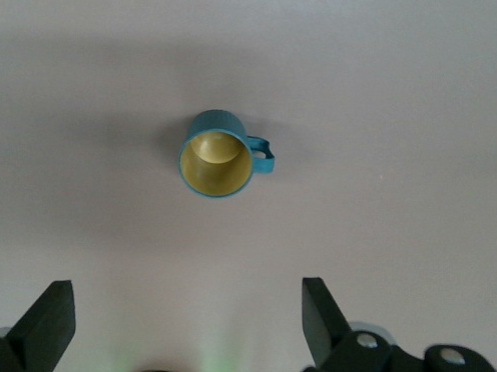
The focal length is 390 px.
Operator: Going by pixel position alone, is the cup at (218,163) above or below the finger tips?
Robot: above
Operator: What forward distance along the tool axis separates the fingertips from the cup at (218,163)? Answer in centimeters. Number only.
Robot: 35.3
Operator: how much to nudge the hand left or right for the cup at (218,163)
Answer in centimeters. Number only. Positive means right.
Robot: +2.1
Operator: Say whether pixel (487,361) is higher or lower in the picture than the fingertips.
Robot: lower
